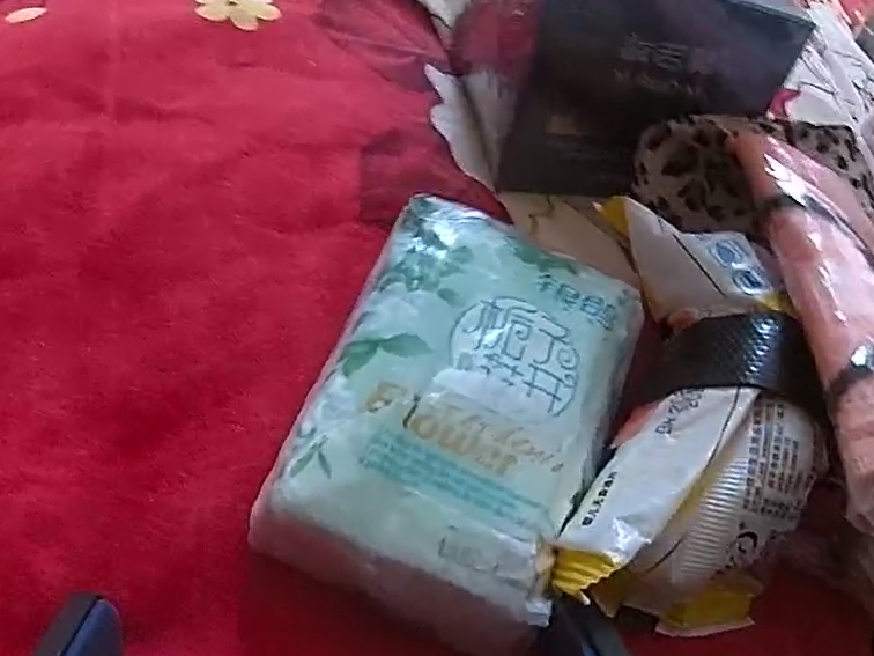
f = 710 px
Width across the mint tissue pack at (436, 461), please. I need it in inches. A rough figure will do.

Roughly 2 in.

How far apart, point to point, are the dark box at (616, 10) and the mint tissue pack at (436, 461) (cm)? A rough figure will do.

Roughly 11 cm.

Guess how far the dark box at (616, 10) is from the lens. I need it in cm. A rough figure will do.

Roughly 13 cm.

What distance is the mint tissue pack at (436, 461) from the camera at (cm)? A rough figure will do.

Roughly 11 cm.

